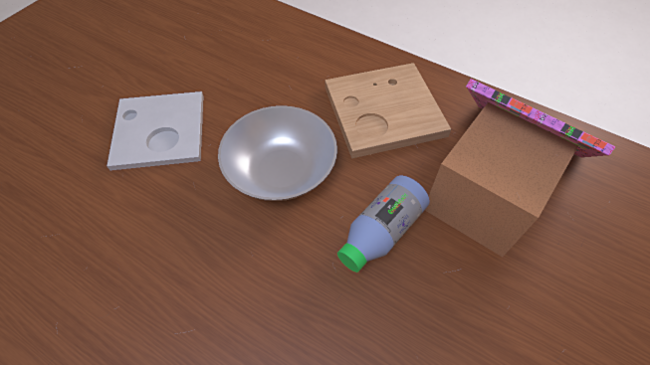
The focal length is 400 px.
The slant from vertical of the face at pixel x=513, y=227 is 0 degrees.
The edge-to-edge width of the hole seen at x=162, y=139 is 0.042 m.
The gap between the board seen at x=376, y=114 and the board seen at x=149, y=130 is 0.177 m.
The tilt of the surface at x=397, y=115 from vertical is 90 degrees.
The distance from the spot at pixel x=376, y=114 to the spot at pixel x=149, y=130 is 0.305 m.
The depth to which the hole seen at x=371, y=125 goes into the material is 0.005 m.
